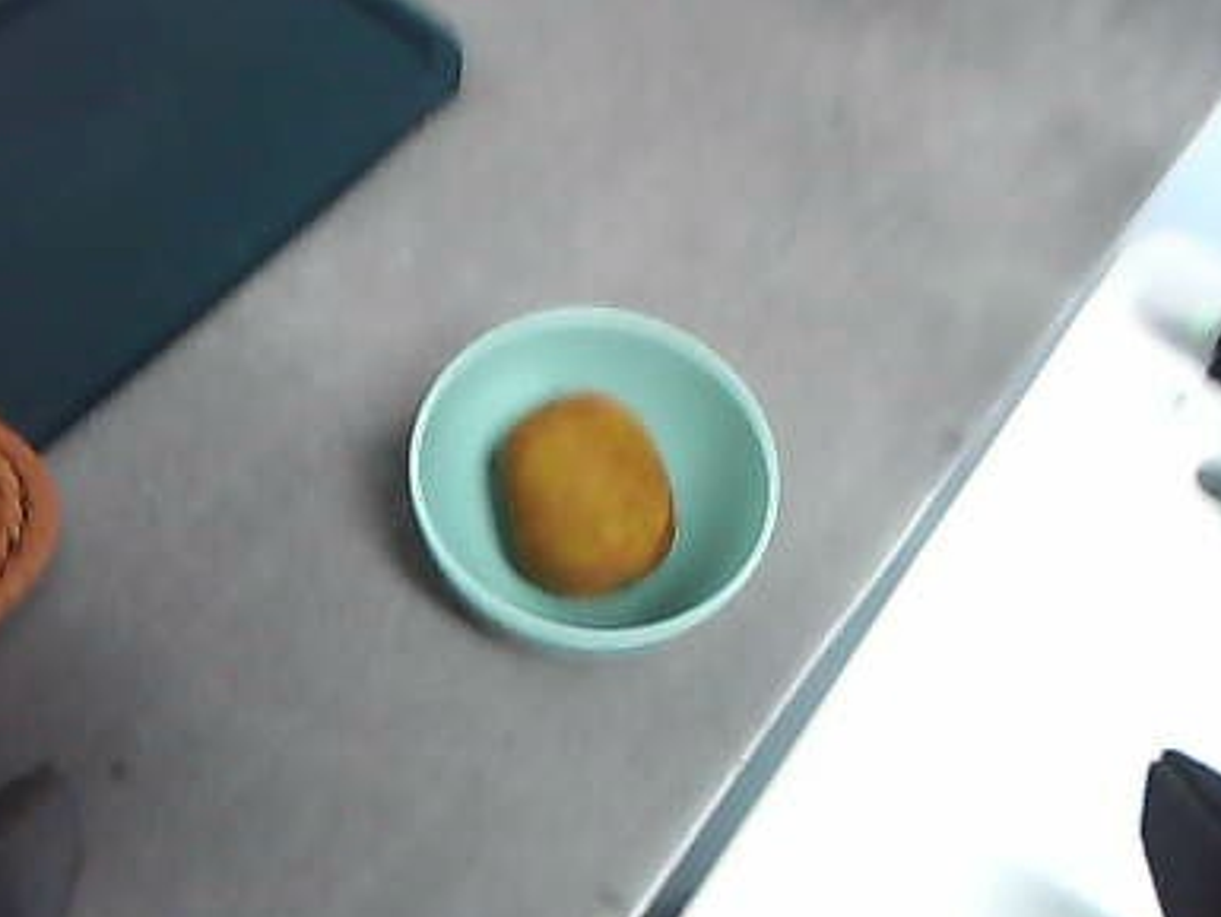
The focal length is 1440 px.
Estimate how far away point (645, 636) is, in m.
0.438
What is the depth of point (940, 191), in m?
0.615
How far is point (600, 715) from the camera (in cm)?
48.0
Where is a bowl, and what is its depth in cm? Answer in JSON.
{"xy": [562, 353], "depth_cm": 49.6}
